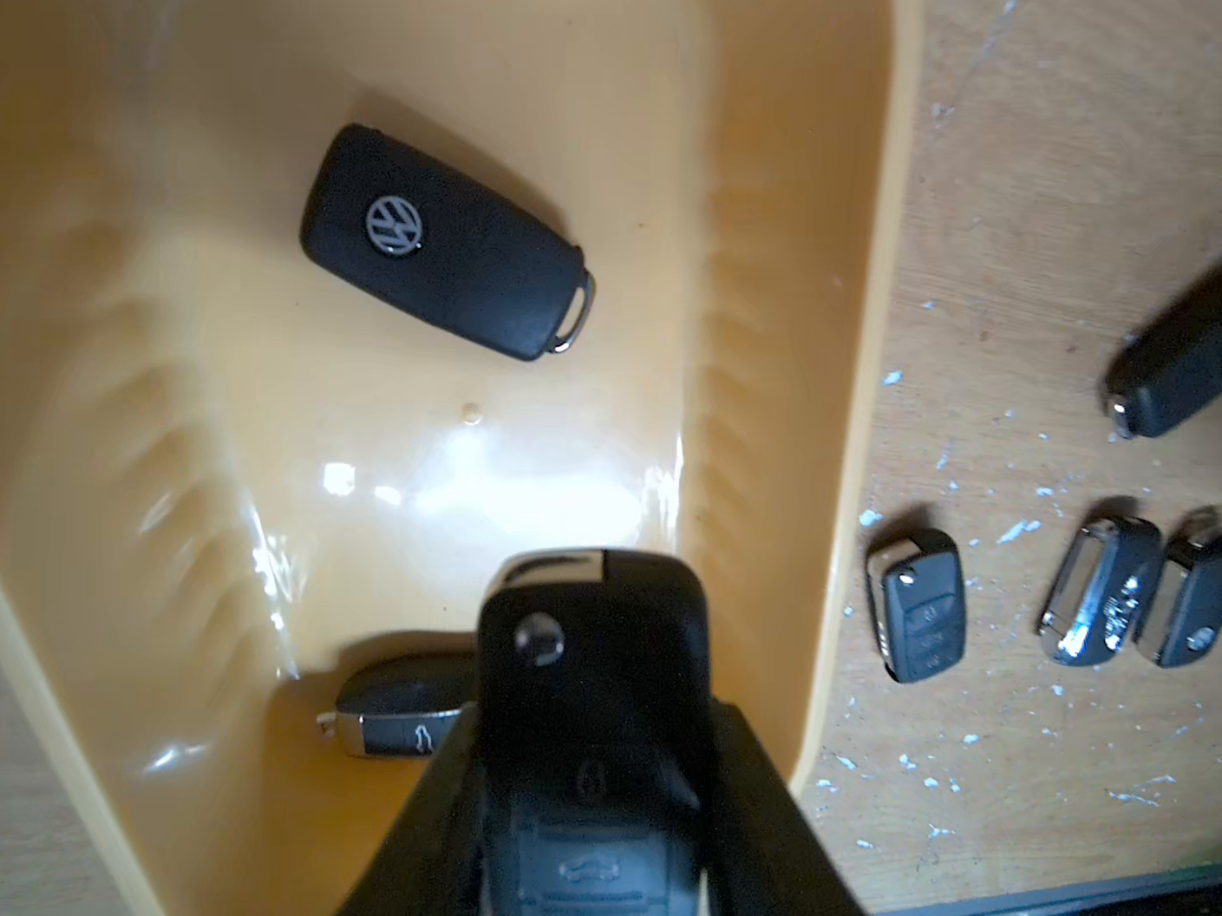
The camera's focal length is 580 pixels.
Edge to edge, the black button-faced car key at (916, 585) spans 0.035m.
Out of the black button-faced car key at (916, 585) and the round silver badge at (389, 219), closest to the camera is the round silver badge.
